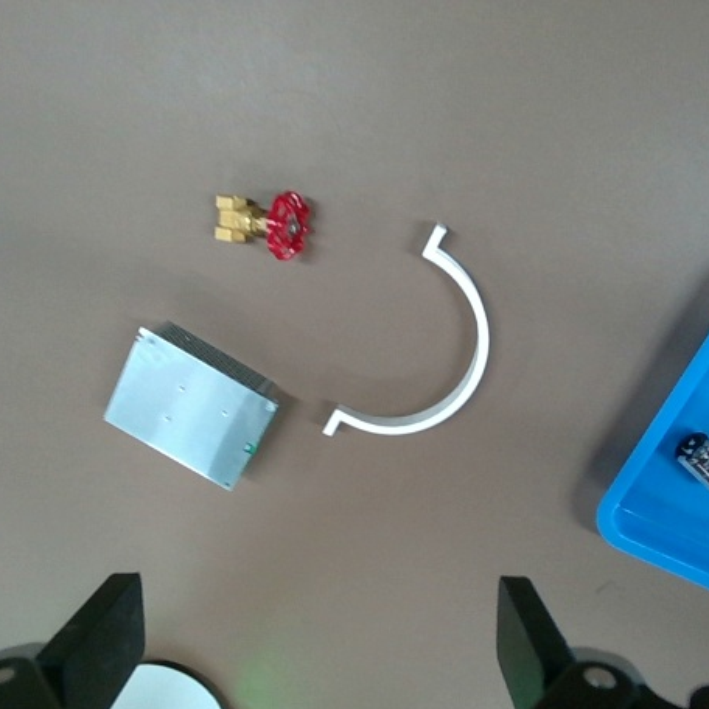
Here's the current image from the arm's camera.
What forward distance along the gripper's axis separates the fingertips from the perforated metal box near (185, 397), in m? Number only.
0.349
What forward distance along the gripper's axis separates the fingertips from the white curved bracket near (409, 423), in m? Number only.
0.348
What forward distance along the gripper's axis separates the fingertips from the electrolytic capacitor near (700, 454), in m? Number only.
0.310
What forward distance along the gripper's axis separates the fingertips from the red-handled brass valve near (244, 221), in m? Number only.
0.320
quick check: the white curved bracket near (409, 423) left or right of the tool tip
right
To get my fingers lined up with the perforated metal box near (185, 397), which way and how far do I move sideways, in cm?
13.6 to the left
